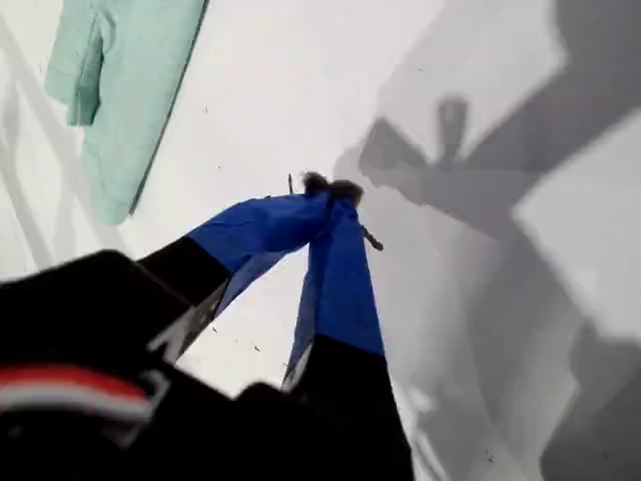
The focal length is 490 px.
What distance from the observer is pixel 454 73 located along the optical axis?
0.449 feet

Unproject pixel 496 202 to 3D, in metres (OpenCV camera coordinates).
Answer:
(0.051, -0.011, 0.141)

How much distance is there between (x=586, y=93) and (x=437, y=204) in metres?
0.05

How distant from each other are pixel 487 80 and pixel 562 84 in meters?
0.02

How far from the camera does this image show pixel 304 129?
181 mm

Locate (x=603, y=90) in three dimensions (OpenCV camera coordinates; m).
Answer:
(0.066, -0.035, 0.115)

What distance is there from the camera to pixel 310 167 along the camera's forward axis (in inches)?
7.22

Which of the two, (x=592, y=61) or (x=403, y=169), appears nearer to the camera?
(x=592, y=61)

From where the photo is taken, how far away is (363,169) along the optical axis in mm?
168

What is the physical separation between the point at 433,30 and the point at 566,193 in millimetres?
57

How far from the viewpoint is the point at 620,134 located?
115 millimetres

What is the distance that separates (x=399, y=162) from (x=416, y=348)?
0.222 ft

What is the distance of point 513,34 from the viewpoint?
0.407 ft

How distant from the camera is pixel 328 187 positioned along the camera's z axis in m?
0.18

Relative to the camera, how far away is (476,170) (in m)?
0.14

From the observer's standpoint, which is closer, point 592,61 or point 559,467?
point 592,61

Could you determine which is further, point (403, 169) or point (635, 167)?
point (403, 169)

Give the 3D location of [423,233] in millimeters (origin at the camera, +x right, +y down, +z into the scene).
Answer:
(34, -2, 160)

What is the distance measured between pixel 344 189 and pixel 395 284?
0.126 ft

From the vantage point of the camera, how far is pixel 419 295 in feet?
0.56
